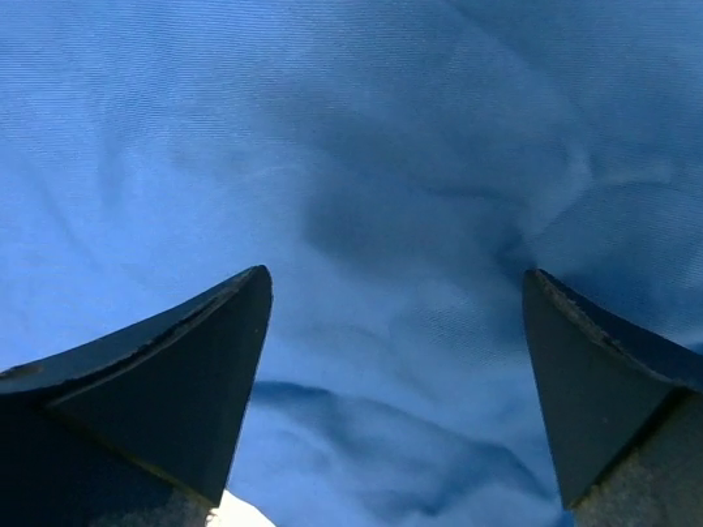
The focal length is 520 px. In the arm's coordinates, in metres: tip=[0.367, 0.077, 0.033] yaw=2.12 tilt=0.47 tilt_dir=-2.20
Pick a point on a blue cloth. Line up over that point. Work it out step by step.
Blue cloth: pixel (401, 103)
Where the gripper would land: (406, 259)
Gap right in the picture ≈ 0.000 m
Gap up in the picture ≈ 0.049 m
Picture right, in the arm's axes = (cos(yaw), sin(yaw)) = (cos(2.12), sin(2.12)) = (-0.522, 0.853)
Picture up, in the arm's axes = (-sin(yaw), cos(yaw)) = (-0.853, -0.522)
Move = gap right · picture right + gap up · picture up = 0.000 · (-0.522, 0.853) + 0.049 · (-0.853, -0.522) = (-0.042, -0.026) m
Target = tip + move = (0.367, 0.077) + (-0.042, -0.026) = (0.325, 0.051) m
Length of the move = √((-0.042)² + (-0.026)²) = 0.049 m
Lined up already (within 0.02 m)? 0.049 ≥ 0.02, so no
